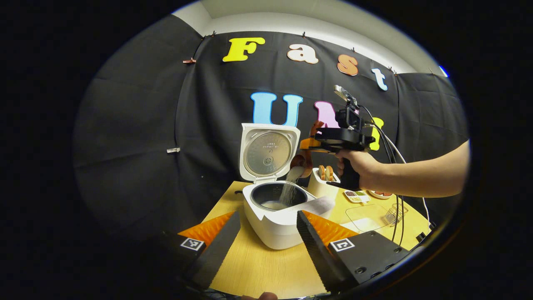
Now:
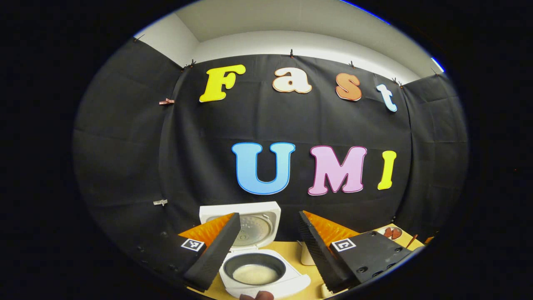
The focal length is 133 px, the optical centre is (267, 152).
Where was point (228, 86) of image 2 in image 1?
[250, 52]
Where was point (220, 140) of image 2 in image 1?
[240, 90]
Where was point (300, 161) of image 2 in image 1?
[306, 112]
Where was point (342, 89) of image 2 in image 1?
[343, 66]
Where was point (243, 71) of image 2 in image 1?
[263, 42]
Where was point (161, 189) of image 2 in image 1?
[175, 137]
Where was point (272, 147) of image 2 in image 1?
[285, 97]
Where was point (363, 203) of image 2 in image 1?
hidden
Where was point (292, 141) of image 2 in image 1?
[301, 95]
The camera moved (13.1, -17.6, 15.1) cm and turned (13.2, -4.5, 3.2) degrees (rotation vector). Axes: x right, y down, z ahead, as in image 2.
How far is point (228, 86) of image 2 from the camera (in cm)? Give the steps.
Same point in image 1: (250, 52)
Lens distortion: too large to triangulate
Estimated depth ≈ 69.3 cm
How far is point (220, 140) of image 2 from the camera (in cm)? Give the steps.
Same point in image 1: (240, 90)
Lens distortion: too large to triangulate
Estimated depth ≈ 68.9 cm
